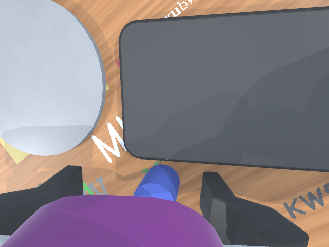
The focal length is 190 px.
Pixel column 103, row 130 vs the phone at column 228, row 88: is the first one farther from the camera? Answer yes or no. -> yes
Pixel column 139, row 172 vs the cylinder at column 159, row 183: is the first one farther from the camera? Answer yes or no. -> yes
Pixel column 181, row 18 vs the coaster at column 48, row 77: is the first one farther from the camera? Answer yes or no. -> no
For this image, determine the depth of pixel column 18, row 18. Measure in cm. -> 10.5 centimetres
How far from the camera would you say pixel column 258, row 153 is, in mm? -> 90 millimetres
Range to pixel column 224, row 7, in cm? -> 8.8 centimetres
